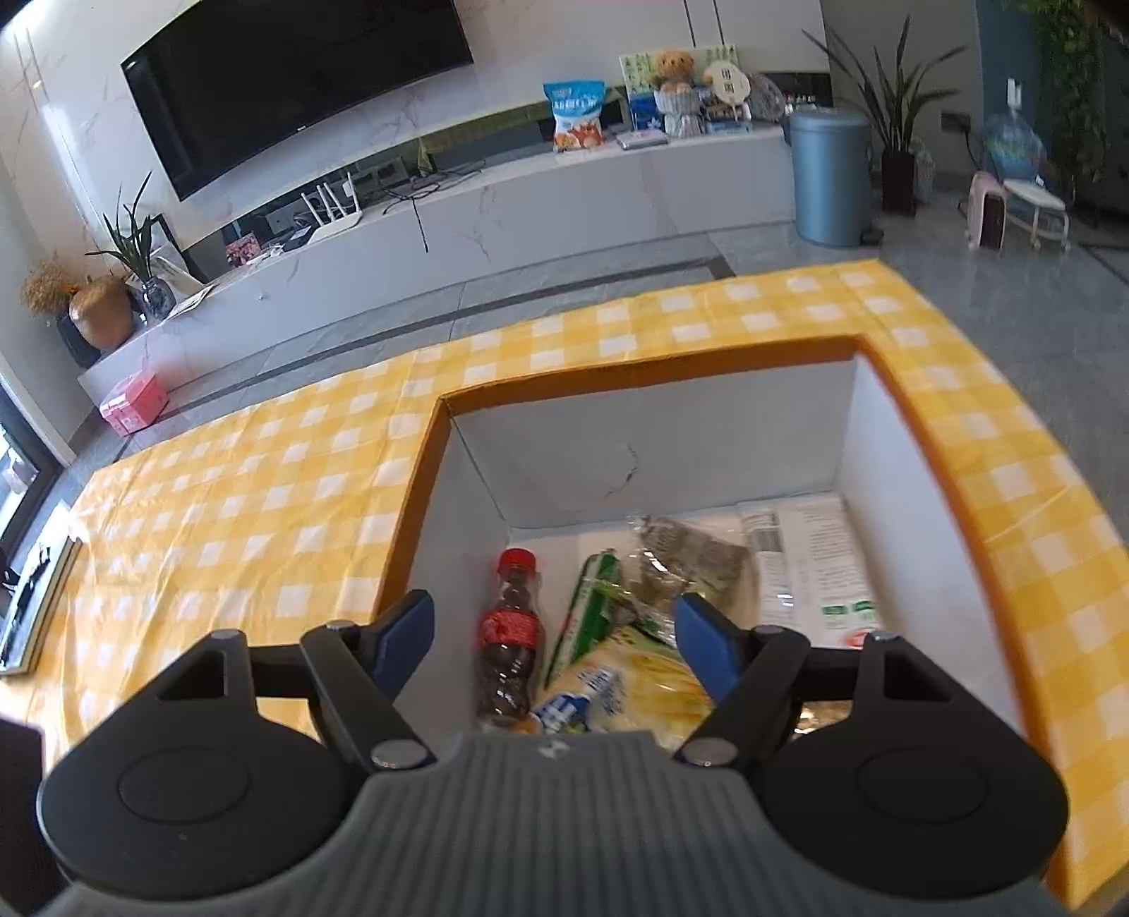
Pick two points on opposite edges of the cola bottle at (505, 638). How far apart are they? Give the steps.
Physical span ≈ 3.1 cm
Endpoints: (478, 638), (542, 638)
Span in the image = 542 − 478 = 64 px
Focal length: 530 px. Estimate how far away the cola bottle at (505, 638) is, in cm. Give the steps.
Distance from the camera = focal length × physical span / span in the image = 530 × 3.1 / 64 = 25.7 cm
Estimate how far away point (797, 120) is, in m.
1.093
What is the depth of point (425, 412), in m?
0.438
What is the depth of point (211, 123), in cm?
121.7
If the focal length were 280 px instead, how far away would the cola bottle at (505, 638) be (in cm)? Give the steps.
Distance from the camera = focal length × physical span / span in the image = 280 × 3.1 / 64 = 13.6 cm
